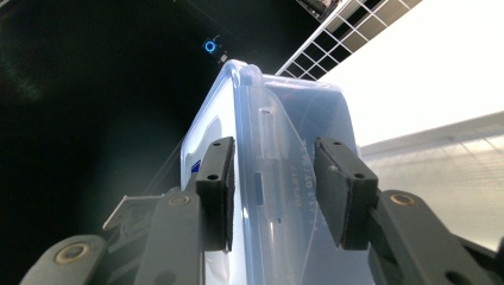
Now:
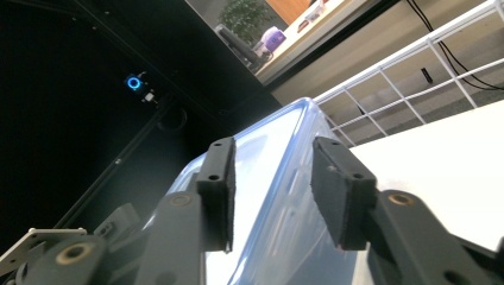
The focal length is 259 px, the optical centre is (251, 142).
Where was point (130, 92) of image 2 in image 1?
[207, 55]
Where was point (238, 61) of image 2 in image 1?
[306, 13]
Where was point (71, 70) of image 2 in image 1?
[160, 40]
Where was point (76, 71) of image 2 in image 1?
[164, 41]
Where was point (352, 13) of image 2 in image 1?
out of view
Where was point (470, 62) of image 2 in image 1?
out of view
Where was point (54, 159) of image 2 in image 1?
[155, 115]
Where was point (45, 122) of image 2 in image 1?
[147, 86]
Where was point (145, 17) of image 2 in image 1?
out of view
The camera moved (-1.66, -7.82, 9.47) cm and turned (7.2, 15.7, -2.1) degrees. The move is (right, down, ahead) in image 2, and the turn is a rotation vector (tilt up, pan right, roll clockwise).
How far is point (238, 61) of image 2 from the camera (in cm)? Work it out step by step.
Same point in image 1: (306, 13)
Lens distortion: small
Corrected for the turn = (306, 13) rotated by (-7.2, -15.7, 2.1) degrees = (237, 54)
Shift in y = 54 - 61 = -7 px, too small to triangulate
Estimated depth ≈ 122.7 cm
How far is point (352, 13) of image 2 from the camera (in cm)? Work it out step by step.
Same point in image 1: out of view, so can't triangulate
Estimated depth ≈ 89.3 cm
